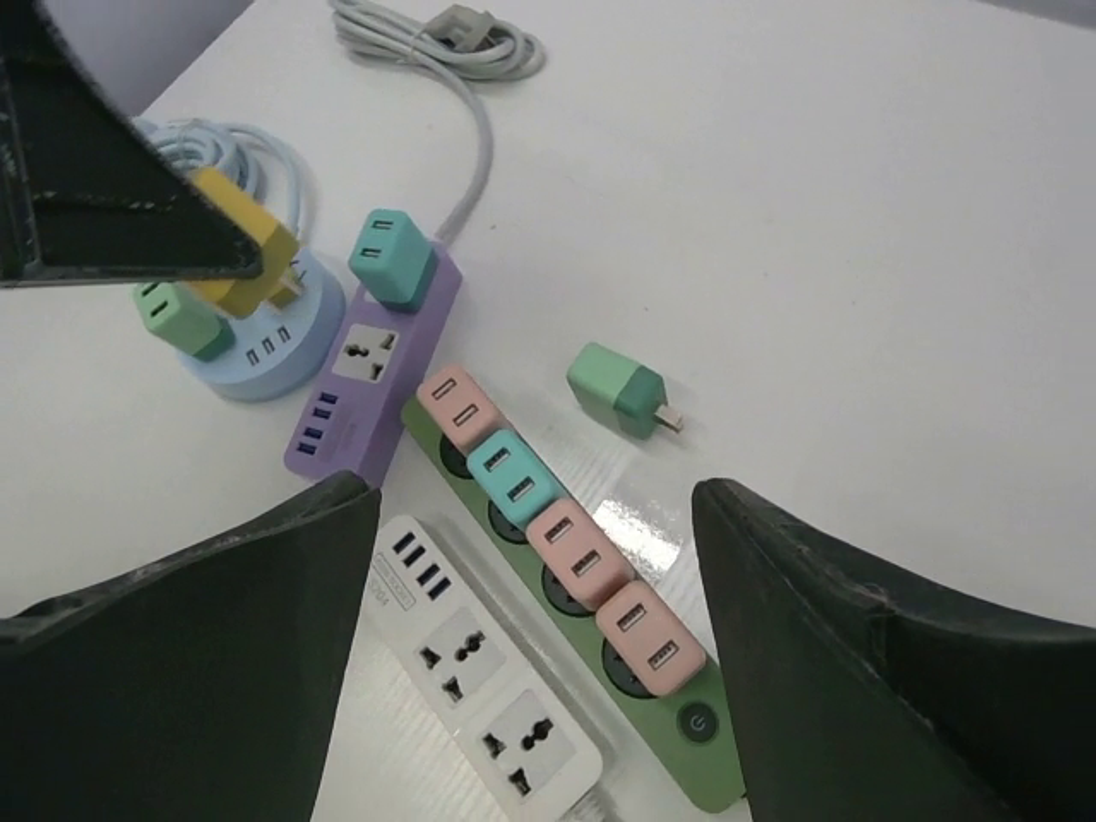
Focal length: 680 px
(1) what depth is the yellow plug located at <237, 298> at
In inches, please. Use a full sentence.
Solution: The depth of the yellow plug located at <237, 298> is 10.1 inches.
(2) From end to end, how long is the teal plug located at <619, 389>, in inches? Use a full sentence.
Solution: The longest side of the teal plug located at <619, 389> is approximately 2.5 inches.
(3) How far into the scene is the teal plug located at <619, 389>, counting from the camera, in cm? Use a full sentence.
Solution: The range from the camera to the teal plug located at <619, 389> is 33.5 centimetres.
